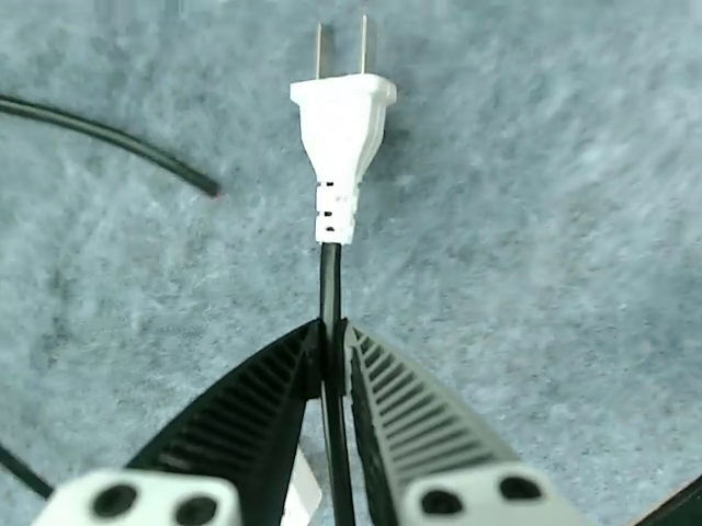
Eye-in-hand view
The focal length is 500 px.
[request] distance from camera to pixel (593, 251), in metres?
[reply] 0.146 m
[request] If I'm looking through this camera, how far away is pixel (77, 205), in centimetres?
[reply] 13.7 cm
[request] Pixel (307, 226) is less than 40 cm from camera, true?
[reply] Yes
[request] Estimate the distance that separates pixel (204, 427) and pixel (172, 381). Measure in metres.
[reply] 0.092 m
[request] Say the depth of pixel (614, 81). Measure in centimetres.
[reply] 12.2 cm
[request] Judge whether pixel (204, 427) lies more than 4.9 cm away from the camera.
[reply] Yes
